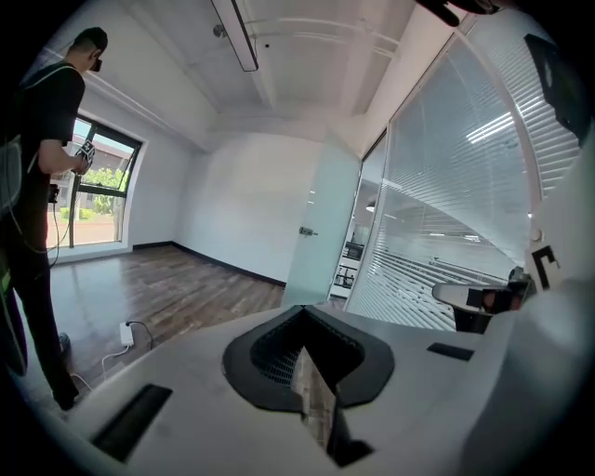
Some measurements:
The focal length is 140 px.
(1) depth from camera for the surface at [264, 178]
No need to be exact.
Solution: 2.1m
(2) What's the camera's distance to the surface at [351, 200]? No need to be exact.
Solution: 2.0m
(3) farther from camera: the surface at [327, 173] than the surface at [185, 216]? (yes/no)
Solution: No
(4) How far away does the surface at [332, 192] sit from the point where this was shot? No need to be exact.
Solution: 1.7m
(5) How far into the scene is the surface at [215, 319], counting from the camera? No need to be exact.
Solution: 1.1m
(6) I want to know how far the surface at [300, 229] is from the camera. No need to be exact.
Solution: 1.5m
